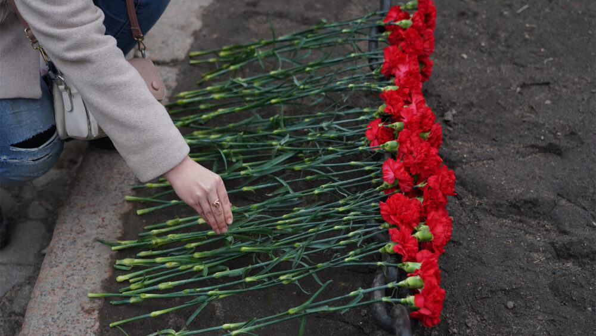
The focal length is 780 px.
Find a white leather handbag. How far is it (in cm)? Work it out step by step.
Position in the image: (73, 113)
Edges: (53, 78), (88, 139)
Span in the image = √((88 - 53)² + (139 - 78)²) = 70 px
Real span ≈ 12.3 cm
Depth = focal length × real span / span in the image = 780 × 12.3 / 70 = 137.1 cm
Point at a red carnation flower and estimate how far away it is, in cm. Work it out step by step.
Position in the image: (439, 229)
Edges: (439, 210), (439, 252)
Span in the image = 252 - 210 = 42 px
Real span ≈ 6.4 cm
Depth = focal length × real span / span in the image = 780 × 6.4 / 42 = 118.9 cm
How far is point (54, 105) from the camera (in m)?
1.370
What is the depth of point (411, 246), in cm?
114.6
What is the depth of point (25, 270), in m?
1.484
